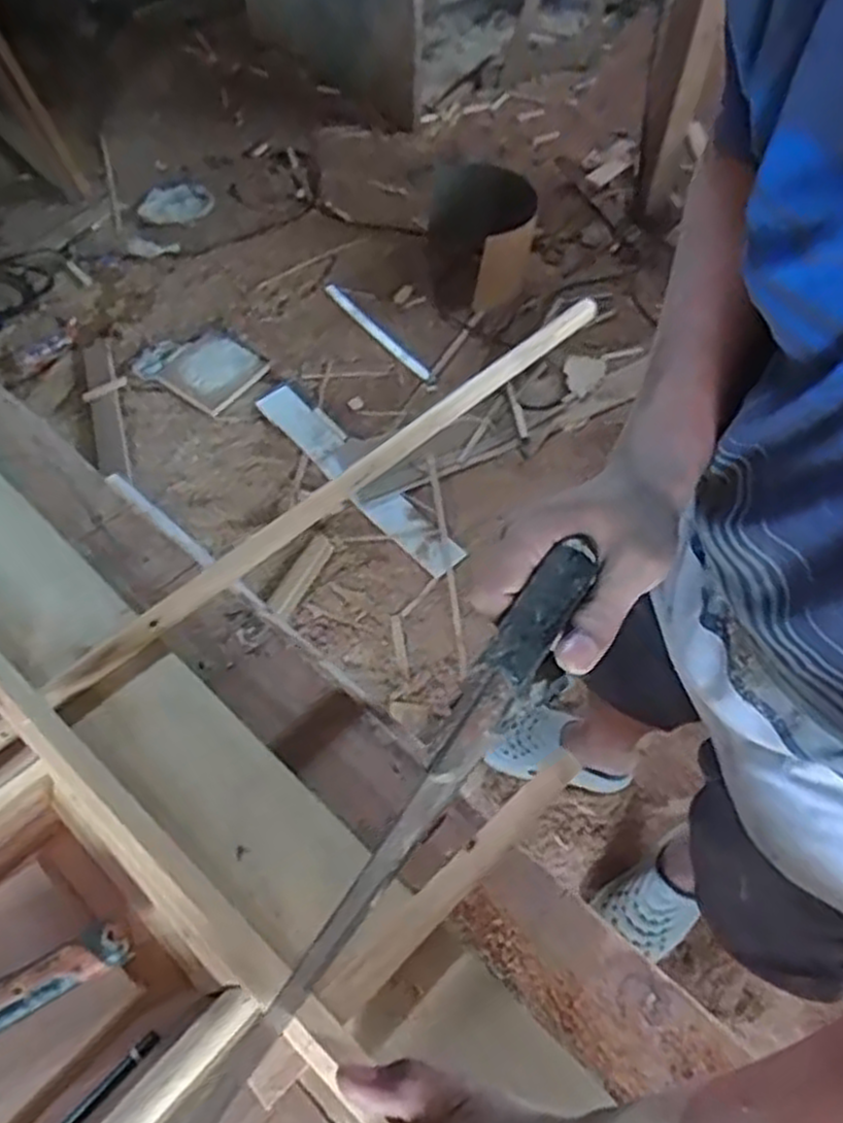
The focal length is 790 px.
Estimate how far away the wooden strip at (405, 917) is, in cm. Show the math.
Opposite edges: (567, 754), (253, 1092)
Actual size ≈ 26.5 cm
Size in pixels = sqrt((567 - 253)^2 + (1092 - 754)^2) = 461 px
Depth = focal length * actual size / size in pixels = 790 * 26.5 / 461 = 45.4 cm
